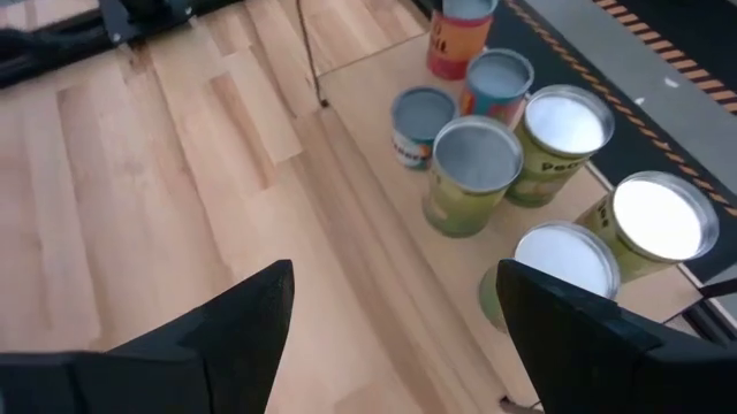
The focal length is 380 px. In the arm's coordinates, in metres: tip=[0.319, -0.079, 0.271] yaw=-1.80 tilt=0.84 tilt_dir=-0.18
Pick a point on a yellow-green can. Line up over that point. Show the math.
Yellow-green can: at (653, 219)
Spot straight below the gripper: (395, 364)
Offset right in the image ≈ 0.184 m
Offset up in the image ≈ 0.082 m
Image right, in the arm's axes = (cos(yaw), sin(yaw)) = (cos(-1.80), sin(-1.80)) = (-0.227, -0.974)
Image up, in the arm's axes = (-sin(yaw), cos(yaw)) = (0.974, -0.227)
Move = offset right × image right + offset up × image up = 0.184 × (-0.227, -0.974) + 0.082 × (0.974, -0.227) = (0.038, -0.198) m
Goal = tip + move = (0.319, -0.079) + (0.038, -0.198) = (0.357, -0.277) m
Length of the move = √(0.038² + (-0.198)²) = 0.202 m
Lined up before the move (within 0.02 m)? 0.202 ≥ 0.02, so no
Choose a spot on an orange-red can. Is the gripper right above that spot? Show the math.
Orange-red can: at (458, 32)
Spot straight below the gripper: (395, 364)
Offset right in the image ≈ 0.076 m
Offset up in the image ≈ 0.305 m
Image right, in the arm's axes = (cos(yaw), sin(yaw)) = (cos(-1.80), sin(-1.80)) = (-0.227, -0.974)
Image up, in the arm's axes = (-sin(yaw), cos(yaw)) = (0.974, -0.227)
Move = offset right × image right + offset up × image up = 0.076 × (-0.227, -0.974) + 0.305 × (0.974, -0.227) = (0.280, -0.143) m
Goal = tip + move = (0.319, -0.079) + (0.280, -0.143) = (0.599, -0.222) m
Length of the move = √(0.280² + (-0.143)²) = 0.314 m
Lined up (within 0.02 m)? 0.314 ≥ 0.02, so no
